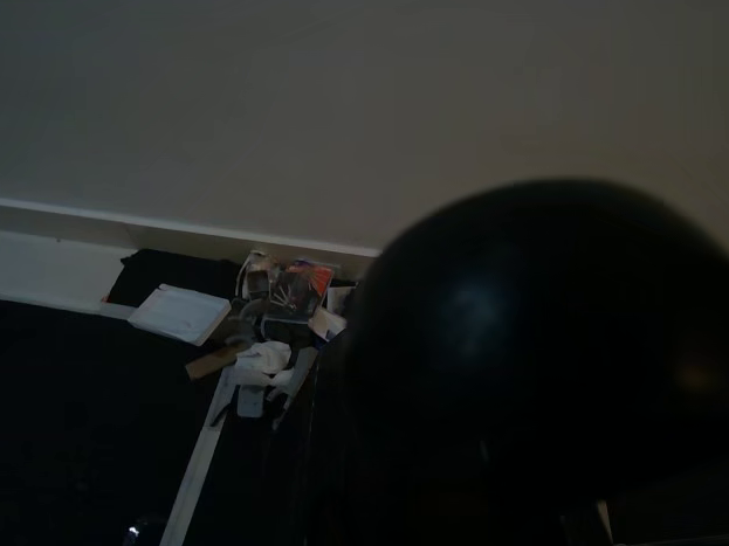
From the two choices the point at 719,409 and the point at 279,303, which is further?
the point at 279,303

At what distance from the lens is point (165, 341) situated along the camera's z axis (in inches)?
29.76

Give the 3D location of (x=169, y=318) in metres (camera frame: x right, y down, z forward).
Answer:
(-0.308, 0.072, 0.747)

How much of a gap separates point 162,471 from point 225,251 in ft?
1.17

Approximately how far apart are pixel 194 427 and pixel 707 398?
0.70 m

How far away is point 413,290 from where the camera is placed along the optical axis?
11.0 cm

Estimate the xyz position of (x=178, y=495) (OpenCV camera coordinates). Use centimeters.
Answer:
(-25.1, 30.0, 63.5)

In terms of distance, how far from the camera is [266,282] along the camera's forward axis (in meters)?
0.78

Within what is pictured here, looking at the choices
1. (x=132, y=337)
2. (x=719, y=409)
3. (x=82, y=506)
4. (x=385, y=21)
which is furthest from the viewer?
(x=132, y=337)

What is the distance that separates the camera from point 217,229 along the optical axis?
0.79 metres

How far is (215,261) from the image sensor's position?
83.4 centimetres

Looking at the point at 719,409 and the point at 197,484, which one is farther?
the point at 197,484

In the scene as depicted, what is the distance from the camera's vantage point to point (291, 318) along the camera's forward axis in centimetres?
72.9

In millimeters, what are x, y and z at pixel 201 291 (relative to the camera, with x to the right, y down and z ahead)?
(-273, 31, 796)

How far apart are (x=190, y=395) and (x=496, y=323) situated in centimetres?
70.5

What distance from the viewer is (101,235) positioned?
836 millimetres

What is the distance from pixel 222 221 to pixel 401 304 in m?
0.72

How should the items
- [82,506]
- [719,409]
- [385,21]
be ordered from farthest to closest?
[82,506], [385,21], [719,409]

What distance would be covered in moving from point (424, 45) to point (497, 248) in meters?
0.48

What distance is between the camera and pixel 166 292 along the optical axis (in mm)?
790

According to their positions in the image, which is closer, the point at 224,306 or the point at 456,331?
the point at 456,331

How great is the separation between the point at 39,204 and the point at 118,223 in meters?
0.14

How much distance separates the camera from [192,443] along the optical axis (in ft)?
2.21
